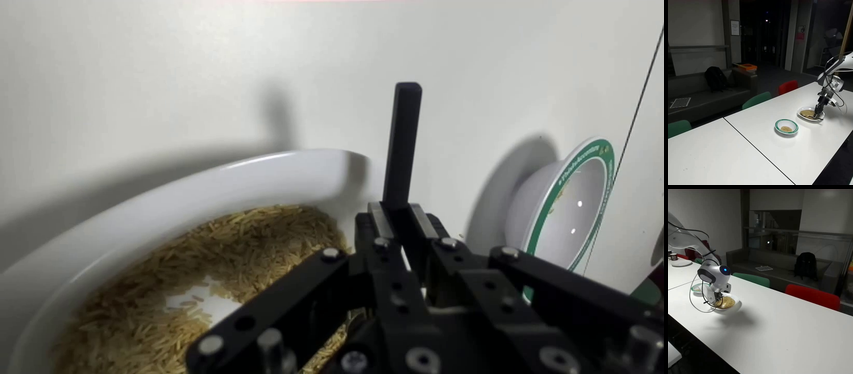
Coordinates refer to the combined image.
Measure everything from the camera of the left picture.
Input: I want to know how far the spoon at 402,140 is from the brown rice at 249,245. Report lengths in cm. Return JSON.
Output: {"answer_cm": 9.1}
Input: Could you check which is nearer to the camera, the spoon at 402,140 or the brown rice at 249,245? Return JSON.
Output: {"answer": "spoon"}
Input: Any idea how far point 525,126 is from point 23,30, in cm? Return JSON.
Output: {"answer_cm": 34.7}
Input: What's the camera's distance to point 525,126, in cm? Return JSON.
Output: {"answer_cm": 33.8}
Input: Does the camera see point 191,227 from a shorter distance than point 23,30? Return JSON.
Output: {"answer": false}
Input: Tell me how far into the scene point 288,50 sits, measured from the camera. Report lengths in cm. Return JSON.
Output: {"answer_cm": 18.1}
